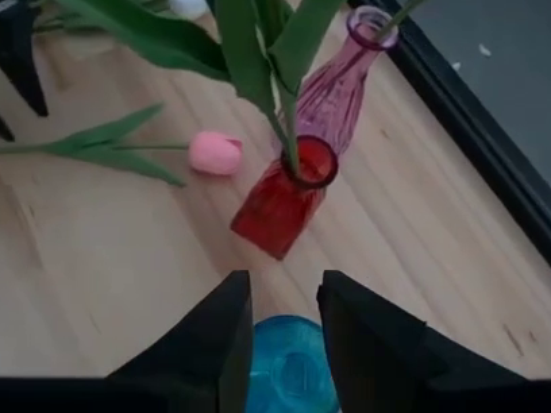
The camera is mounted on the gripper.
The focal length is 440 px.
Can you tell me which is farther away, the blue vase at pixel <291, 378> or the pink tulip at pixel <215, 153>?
the pink tulip

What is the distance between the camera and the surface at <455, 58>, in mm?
around 1673 millimetres

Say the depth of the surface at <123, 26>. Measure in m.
around 0.136 metres

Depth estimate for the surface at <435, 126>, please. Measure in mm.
around 450 millimetres

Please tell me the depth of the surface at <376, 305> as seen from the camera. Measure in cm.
around 8.6 centimetres

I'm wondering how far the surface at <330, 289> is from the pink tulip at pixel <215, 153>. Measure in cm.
around 27.6 centimetres

